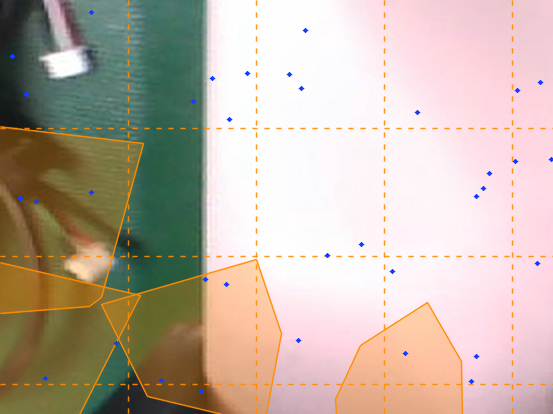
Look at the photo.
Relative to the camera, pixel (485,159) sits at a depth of 3.7 inches.
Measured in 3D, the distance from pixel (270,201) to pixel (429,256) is 0.7 inches.
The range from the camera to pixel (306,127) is 3.8 inches.
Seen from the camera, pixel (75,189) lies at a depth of 7.4 inches.
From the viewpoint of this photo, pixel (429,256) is 3.8 inches away.
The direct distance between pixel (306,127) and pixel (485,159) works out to 0.7 inches.
